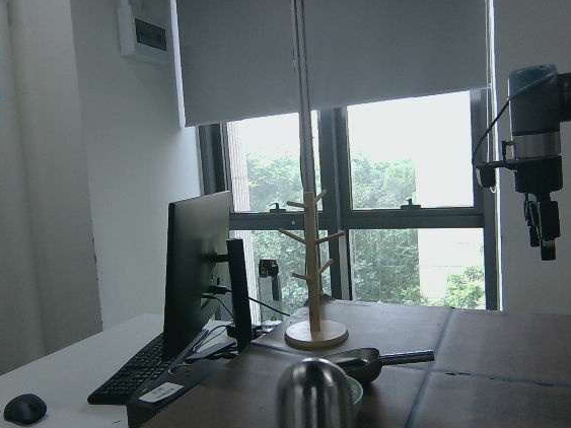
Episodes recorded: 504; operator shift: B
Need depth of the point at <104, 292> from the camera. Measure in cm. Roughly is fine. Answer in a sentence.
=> The photo places the point at <104, 292> at a depth of 233 cm.
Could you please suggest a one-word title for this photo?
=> Workspace
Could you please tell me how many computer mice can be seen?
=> One computer mouse
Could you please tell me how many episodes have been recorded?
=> 504 episodes
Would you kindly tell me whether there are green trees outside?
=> Yes, there are
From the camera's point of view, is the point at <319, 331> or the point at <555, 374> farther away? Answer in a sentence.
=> Of the point at <555, 374> and the point at <319, 331>, the more distant from the viewpoint is the point at <319, 331>.
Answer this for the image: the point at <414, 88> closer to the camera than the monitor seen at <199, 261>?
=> No.
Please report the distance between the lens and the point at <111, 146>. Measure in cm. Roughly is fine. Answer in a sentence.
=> In this image, the depth of the point at <111, 146> is roughly 241 cm.
